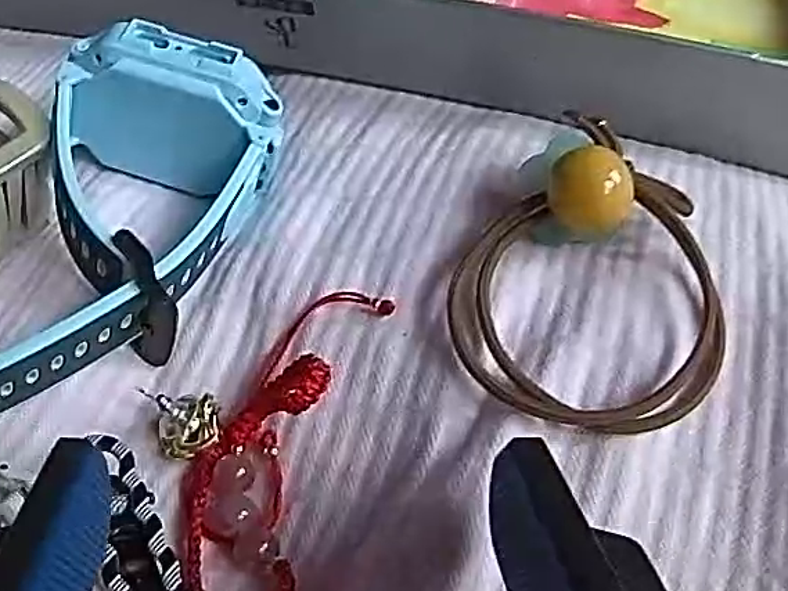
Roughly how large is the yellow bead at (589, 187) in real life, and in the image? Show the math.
Actual size: about 1.8 cm
Edge pixels: (585, 146), (594, 237)
Apparent size = sqrt((594 - 585)^2 + (237 - 146)^2) = 91 px
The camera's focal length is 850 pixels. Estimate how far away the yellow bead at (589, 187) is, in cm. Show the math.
Depth = focal length * actual size / apparent size = 850 * 1.8 / 91 = 16.8 cm
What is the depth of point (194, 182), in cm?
20.3
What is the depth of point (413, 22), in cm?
20.9
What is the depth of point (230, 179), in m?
0.199
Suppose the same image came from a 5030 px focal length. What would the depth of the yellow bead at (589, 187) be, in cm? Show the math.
Depth = focal length * actual size / apparent size = 5030 * 1.8 / 91 = 99.5 cm
